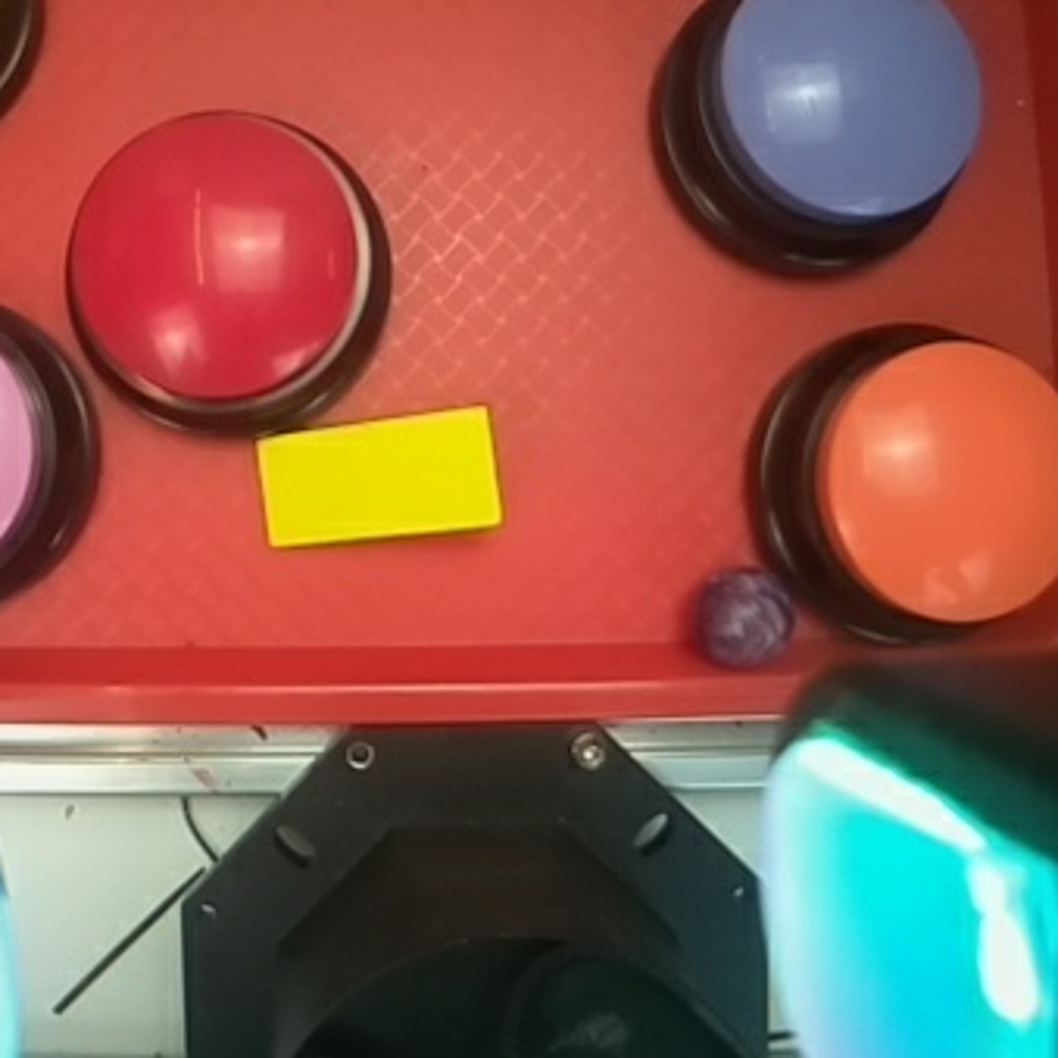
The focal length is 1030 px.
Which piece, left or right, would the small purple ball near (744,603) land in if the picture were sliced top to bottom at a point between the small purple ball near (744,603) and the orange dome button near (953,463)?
left
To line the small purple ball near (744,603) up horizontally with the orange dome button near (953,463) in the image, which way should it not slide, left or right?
left
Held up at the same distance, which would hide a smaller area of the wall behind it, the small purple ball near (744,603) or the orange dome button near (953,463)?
the small purple ball
